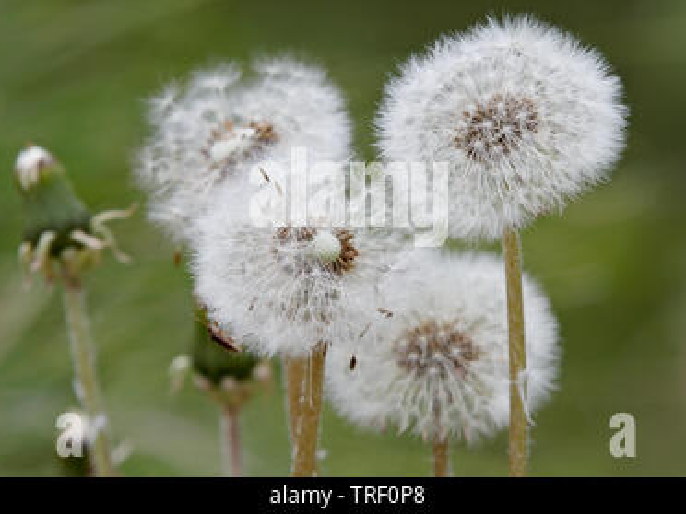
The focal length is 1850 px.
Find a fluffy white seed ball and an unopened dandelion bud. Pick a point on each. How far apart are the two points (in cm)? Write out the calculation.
Fluffy white seed ball: pixel (506, 122), depth: about 32.8 cm
Unopened dandelion bud: pixel (58, 218), depth: about 35.7 cm
Offset across the image: about 8.6 cm
Depth offset = 35.7 - 32.8 = 2.9 cm
Distance = sqrt(offset across the image^2 + depth offset^2) = sqrt(8.6^2 + 2.9^2) = 9.1 cm
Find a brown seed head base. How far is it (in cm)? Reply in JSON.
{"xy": [436, 350], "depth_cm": 34.7}
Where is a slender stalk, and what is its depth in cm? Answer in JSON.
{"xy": [515, 354], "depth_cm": 31.0}
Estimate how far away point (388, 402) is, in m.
0.345
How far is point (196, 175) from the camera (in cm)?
36.0
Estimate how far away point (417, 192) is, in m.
0.321
